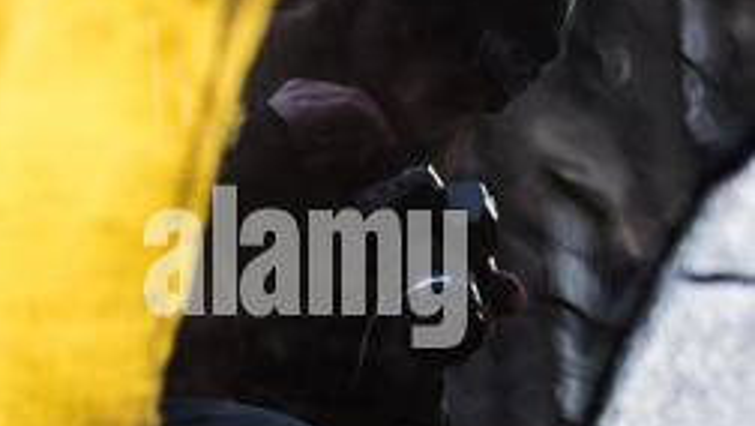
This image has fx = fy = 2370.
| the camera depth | 7.6 feet. |
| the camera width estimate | 0.4 feet. |
